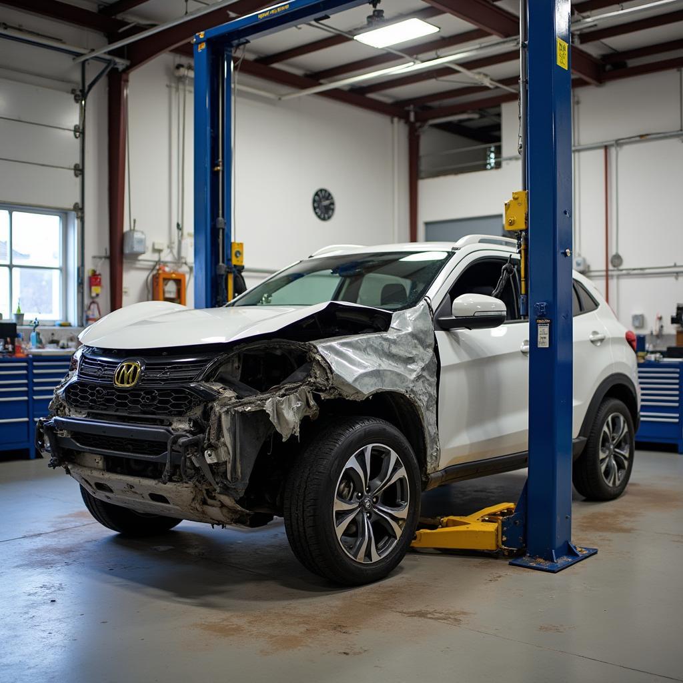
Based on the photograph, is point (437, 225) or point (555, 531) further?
point (437, 225)

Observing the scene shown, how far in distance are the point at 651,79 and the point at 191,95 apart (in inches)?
271

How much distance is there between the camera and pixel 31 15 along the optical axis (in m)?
9.50

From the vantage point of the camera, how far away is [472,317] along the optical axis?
3932 mm

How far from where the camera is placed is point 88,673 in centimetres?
269

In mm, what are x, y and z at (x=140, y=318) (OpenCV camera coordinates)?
(-1057, -121, 4258)

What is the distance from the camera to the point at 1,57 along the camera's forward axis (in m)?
9.14

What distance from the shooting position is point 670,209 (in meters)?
12.1

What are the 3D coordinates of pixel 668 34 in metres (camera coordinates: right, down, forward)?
(4.65, -4.37, 11.52)

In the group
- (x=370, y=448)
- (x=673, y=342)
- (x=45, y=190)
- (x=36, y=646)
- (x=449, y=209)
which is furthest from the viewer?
(x=449, y=209)

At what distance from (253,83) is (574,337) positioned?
853 cm

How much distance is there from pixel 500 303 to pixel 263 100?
918 cm

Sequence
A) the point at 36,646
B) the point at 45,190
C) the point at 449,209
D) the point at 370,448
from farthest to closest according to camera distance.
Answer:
1. the point at 449,209
2. the point at 45,190
3. the point at 370,448
4. the point at 36,646

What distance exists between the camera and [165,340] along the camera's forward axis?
141 inches

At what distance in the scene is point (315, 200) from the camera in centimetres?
1310

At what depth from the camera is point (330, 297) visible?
4.74 meters

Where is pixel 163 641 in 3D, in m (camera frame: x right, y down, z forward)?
(-0.65, 1.11, 2.98)

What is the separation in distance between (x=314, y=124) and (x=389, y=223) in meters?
2.39

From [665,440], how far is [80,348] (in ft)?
20.4

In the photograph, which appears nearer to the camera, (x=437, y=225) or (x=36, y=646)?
(x=36, y=646)

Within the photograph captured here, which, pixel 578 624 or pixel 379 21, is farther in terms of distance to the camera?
pixel 379 21

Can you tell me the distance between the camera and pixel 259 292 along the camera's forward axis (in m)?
4.99

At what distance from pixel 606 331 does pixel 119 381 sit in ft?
10.9
